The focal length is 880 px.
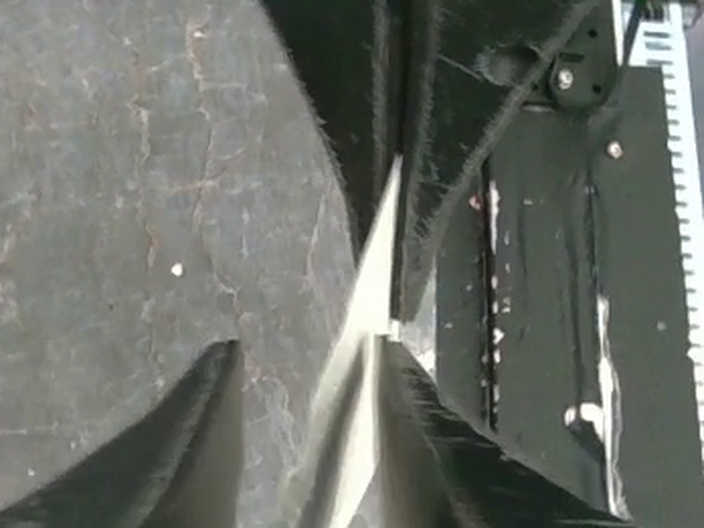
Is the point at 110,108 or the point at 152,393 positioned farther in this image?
the point at 110,108

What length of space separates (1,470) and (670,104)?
451 millimetres

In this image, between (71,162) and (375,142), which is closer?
(375,142)

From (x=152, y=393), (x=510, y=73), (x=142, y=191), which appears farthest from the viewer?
(x=142, y=191)

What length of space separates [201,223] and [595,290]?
233 mm

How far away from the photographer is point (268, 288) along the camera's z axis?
505mm

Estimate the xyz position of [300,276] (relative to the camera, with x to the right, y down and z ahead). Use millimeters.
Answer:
(-31, 7, 508)

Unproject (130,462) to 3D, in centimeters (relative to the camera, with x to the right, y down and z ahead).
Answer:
(-2.4, 2.1, 9.2)

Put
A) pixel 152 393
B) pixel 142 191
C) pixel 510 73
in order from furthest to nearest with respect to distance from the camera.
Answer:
pixel 142 191
pixel 152 393
pixel 510 73

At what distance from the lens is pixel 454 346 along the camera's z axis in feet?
1.649

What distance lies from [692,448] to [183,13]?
1.319 ft

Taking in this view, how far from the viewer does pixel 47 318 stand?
0.492 metres

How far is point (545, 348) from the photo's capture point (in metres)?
0.501

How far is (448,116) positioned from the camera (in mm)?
132

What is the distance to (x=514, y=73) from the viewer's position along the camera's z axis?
4.82 inches

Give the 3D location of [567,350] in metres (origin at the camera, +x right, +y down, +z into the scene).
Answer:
(0.121, 0.049, 0.501)

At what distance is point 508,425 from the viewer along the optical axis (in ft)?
1.599

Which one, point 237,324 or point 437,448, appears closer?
point 437,448

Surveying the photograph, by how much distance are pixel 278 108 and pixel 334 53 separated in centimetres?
42.5

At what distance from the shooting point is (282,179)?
52.6 centimetres

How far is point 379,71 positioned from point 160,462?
64 mm

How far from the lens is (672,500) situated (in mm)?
476

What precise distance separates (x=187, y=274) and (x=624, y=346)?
253mm
